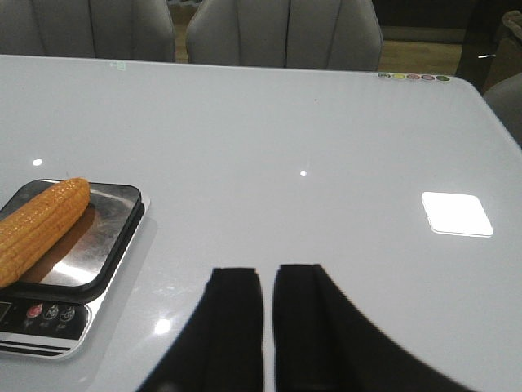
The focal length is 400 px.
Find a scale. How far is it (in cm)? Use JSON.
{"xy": [50, 309], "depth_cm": 34.3}
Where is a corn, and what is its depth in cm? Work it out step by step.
Position in the image: (29, 232)
Opposite edges: (19, 209), (53, 244)
Span in pixels = √((53 - 19)² + (244 - 209)²) = 49 px
Actual span ≈ 4.3 cm
Distance from the camera = focal length × actual span / span in pixels = 400 × 4.3 / 49 = 35.1 cm
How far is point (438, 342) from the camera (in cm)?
34.8
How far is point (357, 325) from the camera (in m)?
0.079
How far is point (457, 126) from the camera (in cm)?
63.5
